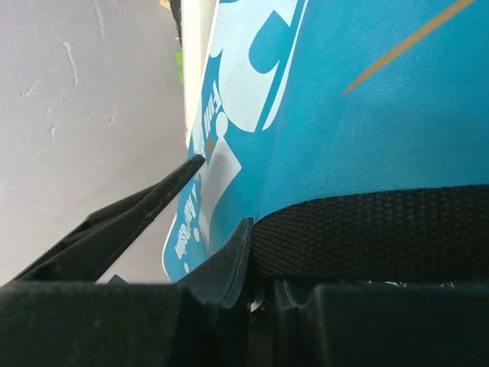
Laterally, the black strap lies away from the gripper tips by 2 inches to the right.
